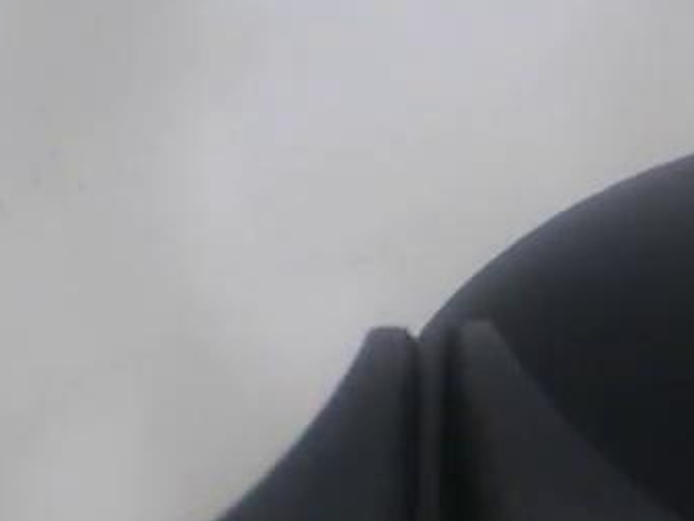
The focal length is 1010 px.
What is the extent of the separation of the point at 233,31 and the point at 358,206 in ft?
0.468

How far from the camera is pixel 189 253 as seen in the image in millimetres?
593

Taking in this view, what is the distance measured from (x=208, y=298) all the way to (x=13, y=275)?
0.363 ft

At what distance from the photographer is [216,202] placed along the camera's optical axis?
0.587 meters

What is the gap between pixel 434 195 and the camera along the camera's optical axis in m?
0.659

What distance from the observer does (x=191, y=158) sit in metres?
0.569

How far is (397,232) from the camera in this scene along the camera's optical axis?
2.156 ft

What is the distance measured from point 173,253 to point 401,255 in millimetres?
155

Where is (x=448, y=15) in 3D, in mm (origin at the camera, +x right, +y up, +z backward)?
(62, 150, -606)

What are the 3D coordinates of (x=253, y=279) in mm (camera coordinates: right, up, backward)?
(-56, -11, -620)

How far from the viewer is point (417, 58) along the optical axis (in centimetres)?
60.9

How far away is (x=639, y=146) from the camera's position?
0.730 metres

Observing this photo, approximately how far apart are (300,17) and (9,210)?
184 mm

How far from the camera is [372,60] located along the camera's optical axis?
0.595m

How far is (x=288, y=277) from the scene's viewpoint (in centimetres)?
63.2

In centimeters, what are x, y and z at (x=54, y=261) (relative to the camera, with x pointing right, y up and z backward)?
(-15.5, 0.1, -55.8)

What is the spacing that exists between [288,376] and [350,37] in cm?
22.2

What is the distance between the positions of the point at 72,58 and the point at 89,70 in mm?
10
